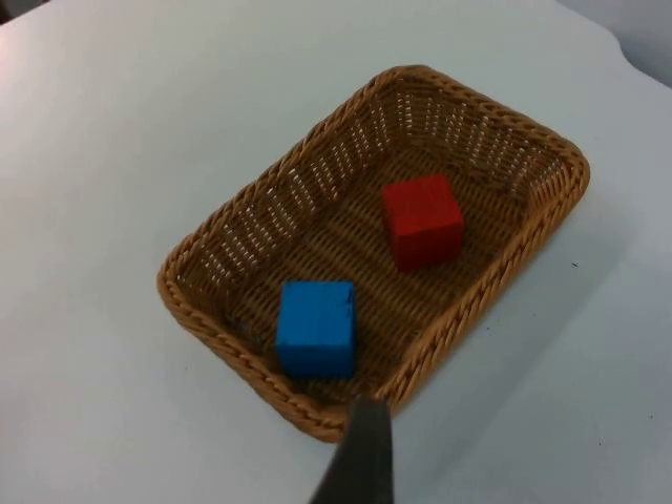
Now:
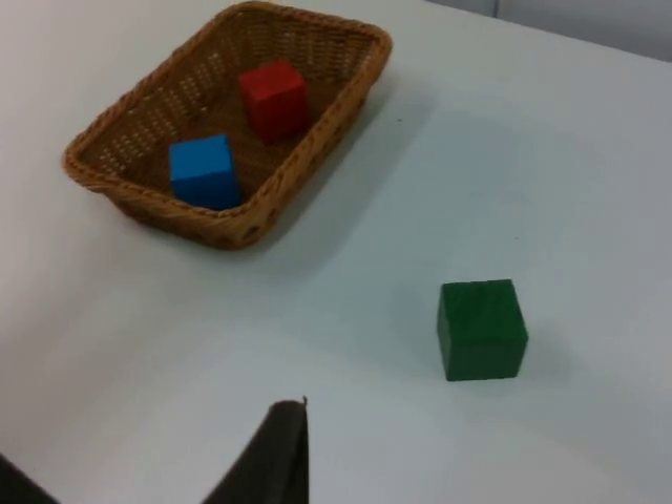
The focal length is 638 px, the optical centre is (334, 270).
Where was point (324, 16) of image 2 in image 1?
[508, 109]
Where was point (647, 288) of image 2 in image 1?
out of view
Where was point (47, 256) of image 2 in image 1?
[129, 370]
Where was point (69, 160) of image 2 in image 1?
[166, 281]
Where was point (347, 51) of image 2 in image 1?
[525, 161]
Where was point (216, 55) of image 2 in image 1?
[362, 130]
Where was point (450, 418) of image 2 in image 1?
out of view
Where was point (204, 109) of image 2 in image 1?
[335, 196]
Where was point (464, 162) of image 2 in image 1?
[648, 356]
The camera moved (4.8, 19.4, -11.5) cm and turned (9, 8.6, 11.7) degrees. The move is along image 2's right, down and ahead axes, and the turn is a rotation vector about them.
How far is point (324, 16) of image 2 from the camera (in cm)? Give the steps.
Match in image 1: (508, 109)
Lens distortion: small
With the camera's turn undone = (508, 109) rotated by (-9, -8.6, -11.7) degrees = (381, 194)
Parallax in y = 194 − 16 = 178 px
Pixels from centre = 194 − 270 = -76 px
Depth = (focal length × move down − pixels from centre × move ahead) / parallax = (638 × 19.4 − (-76) × (-11.5)) / 178 = (12377.2 − 874) / 178 = 11503.2 / 178 = 64.6 cm
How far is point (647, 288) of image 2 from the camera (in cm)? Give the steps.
Match in image 1: out of view, so can't triangulate
Depth by eye ≈ 48.2 cm
